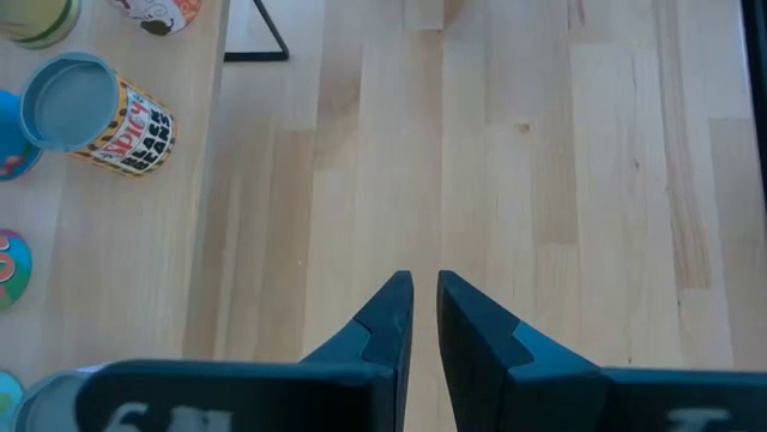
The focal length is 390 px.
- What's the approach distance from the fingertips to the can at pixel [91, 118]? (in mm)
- 147 mm
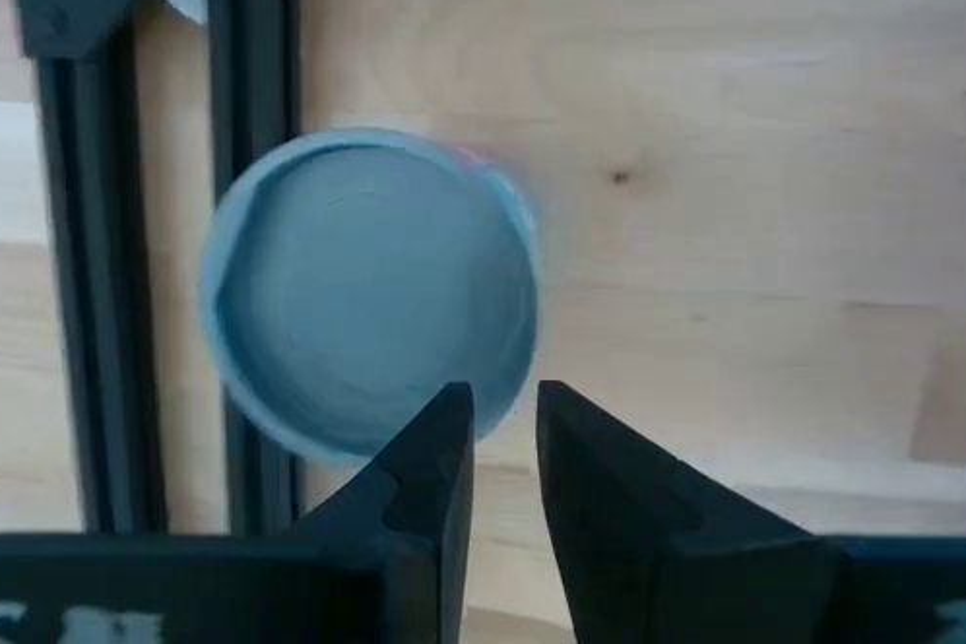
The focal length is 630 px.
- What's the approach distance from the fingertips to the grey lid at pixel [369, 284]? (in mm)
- 21 mm
